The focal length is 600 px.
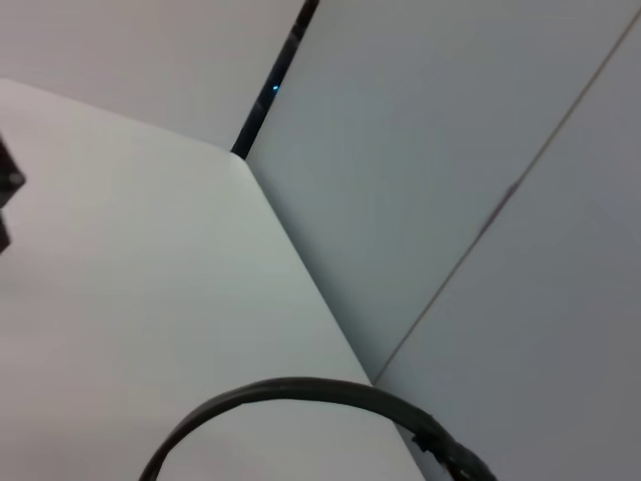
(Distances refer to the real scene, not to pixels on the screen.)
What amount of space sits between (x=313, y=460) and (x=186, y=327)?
13.4cm

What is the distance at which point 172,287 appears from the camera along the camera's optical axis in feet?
1.588

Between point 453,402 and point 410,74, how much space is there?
0.973 feet

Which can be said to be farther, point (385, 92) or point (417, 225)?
point (385, 92)

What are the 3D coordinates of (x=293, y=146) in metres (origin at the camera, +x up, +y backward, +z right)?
(0.112, -0.715, -0.039)

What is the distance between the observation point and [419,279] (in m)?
0.511

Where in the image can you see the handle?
(290, 393)

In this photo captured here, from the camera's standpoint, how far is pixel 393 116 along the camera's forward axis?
0.575 meters

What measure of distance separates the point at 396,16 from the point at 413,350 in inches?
12.76

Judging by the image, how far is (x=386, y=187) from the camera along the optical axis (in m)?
0.565

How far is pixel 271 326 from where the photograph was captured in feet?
1.674

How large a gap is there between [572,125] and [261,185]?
427 millimetres

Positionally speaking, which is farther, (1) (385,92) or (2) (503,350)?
(1) (385,92)

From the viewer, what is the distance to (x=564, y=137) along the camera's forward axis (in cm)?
42.2

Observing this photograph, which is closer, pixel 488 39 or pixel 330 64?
pixel 488 39

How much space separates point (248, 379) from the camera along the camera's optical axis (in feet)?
1.442

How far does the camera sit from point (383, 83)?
1.953 feet

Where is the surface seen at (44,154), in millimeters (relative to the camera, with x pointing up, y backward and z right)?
(78, -550, -254)
